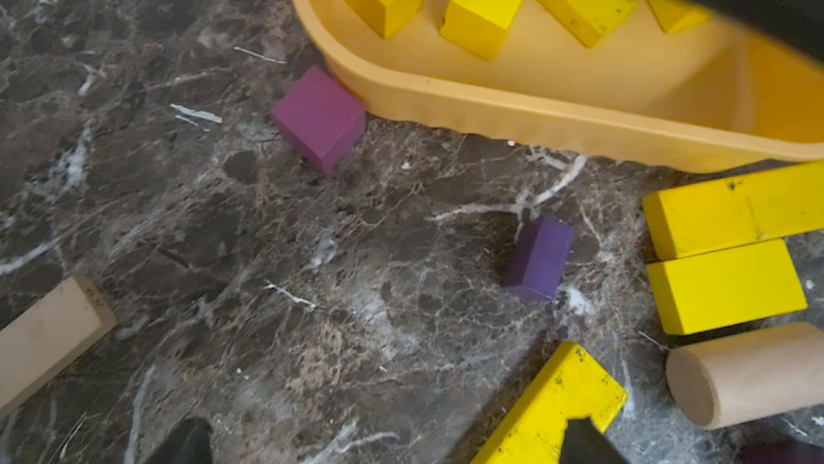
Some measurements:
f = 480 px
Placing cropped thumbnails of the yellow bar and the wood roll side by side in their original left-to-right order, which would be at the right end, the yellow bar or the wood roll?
the wood roll
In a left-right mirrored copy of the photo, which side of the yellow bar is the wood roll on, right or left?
left
